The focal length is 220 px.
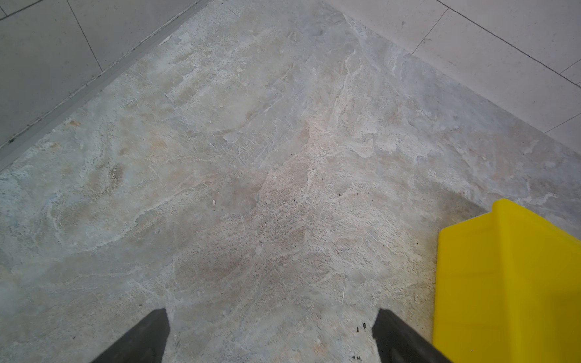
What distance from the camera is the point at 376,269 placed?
9.34 inches

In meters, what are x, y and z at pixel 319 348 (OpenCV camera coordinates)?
(0.025, 0.135, 0.190)

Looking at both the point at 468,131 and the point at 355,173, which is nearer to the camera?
the point at 355,173

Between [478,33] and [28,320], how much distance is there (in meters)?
0.699

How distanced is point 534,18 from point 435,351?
586 mm

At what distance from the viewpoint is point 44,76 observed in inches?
8.75

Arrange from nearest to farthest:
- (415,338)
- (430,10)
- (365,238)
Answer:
(415,338)
(365,238)
(430,10)

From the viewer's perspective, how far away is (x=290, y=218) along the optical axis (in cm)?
23.0

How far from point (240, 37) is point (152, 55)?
12.4cm

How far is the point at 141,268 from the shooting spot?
0.172 metres

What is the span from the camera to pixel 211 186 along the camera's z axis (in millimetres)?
218

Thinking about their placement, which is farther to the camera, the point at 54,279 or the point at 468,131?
the point at 468,131

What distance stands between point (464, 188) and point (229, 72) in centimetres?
35.9

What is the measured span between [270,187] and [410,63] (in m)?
0.379

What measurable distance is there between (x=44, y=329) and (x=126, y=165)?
127mm

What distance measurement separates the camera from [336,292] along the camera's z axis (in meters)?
0.214

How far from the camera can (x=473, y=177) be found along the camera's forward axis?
1.134ft

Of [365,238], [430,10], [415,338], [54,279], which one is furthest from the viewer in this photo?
[430,10]

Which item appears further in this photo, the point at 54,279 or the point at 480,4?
the point at 480,4

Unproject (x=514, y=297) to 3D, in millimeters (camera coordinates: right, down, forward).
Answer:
(175, 85, 183)

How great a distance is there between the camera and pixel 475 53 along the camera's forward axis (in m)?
0.451

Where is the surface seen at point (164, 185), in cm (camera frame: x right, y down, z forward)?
(-12.0, 0.4, 20.4)

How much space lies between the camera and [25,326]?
0.137 meters
